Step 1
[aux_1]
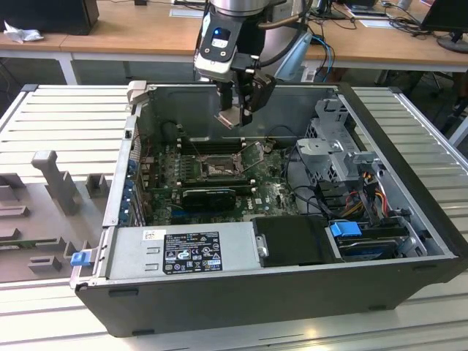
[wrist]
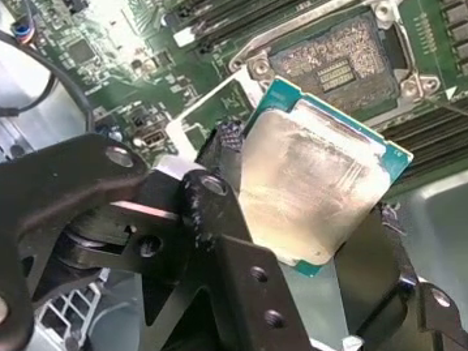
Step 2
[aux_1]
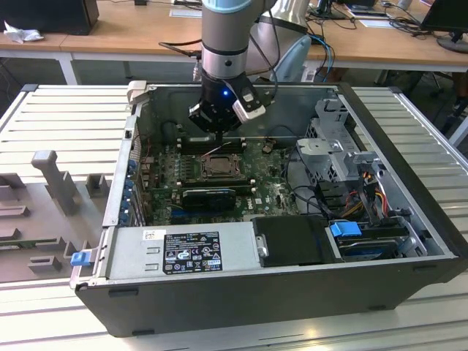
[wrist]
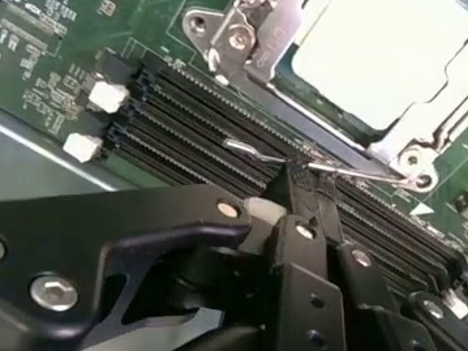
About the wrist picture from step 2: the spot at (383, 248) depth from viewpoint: 19.5 centimeters
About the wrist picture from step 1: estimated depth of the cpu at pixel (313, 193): 14.6 centimeters
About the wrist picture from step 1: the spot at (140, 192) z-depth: 10.9 centimeters
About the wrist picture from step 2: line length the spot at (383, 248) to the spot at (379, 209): 1.8 centimeters
